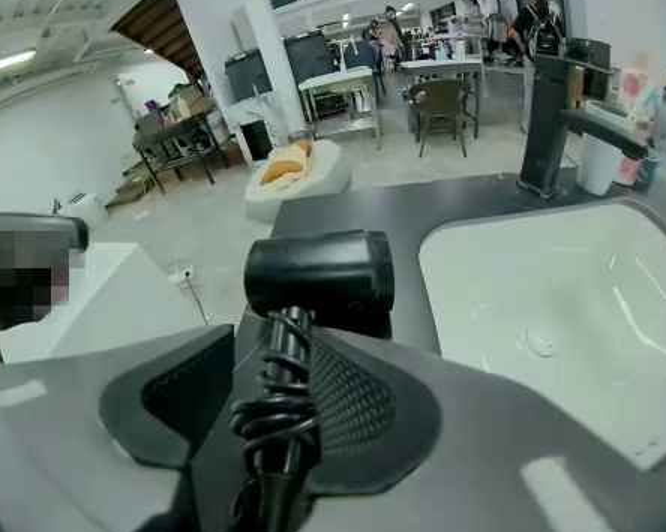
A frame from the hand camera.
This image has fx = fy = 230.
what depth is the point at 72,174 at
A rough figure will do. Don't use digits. two hundred two centimetres
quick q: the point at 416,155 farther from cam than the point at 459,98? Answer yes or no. yes
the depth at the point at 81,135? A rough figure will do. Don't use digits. one hundred ninety-nine centimetres
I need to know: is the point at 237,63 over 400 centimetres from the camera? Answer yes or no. no
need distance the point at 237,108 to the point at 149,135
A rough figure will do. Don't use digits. one hundred forty-two centimetres
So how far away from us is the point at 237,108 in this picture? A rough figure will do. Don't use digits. one hundred seventy-six centimetres
